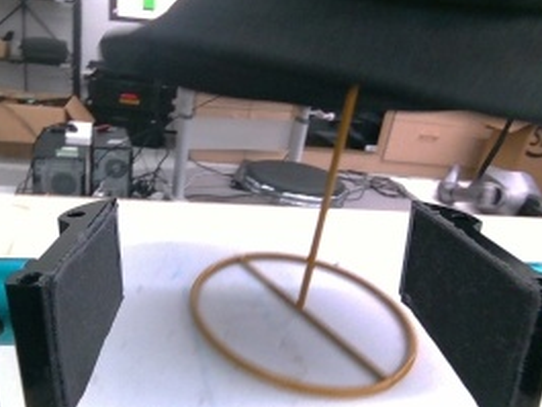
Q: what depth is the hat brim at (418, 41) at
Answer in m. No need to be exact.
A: 0.17 m
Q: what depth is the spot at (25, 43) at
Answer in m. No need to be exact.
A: 2.51 m
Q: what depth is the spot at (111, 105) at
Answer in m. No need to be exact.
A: 2.59 m
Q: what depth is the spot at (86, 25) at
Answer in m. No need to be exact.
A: 2.71 m
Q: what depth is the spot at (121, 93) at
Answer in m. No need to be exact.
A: 2.57 m
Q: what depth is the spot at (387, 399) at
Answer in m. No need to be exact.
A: 0.25 m
